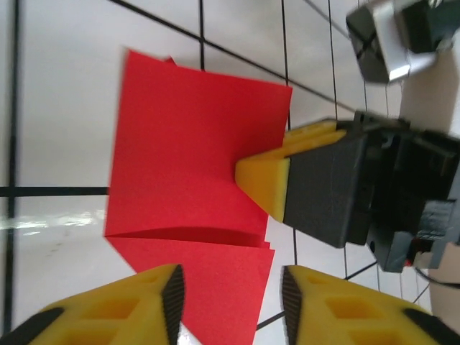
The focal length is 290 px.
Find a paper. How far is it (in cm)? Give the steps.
Position in the image: (215, 277)
Opposite edges: (187, 328), (190, 242)
Size in the image = sqrt((190 - 187)^2 + (328 - 242)^2) = 86 px
True size ≈ 5.1 cm
Depth = focal length * true size / size in the image = 290 * 5.1 / 86 = 17.2 cm
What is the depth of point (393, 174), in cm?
13.4
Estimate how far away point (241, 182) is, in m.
0.17
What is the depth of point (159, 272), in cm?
8.3
